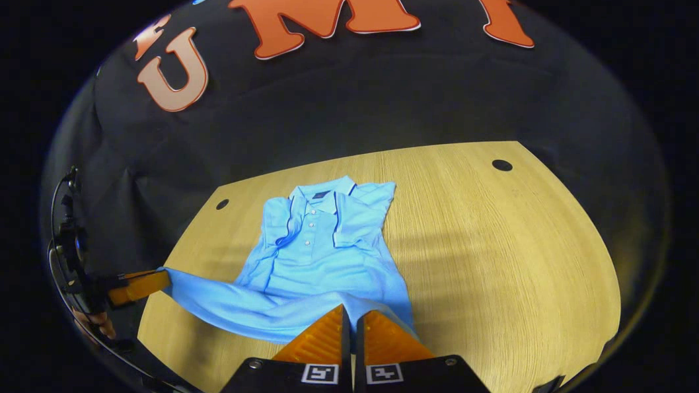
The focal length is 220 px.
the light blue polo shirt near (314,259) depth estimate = 33.0 cm
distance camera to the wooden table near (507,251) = 24.3 cm
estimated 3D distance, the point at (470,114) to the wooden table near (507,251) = 39.2 cm
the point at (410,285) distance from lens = 25.2 cm
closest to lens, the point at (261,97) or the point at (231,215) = the point at (261,97)
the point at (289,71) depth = 39.0 cm
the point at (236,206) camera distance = 57.2 cm
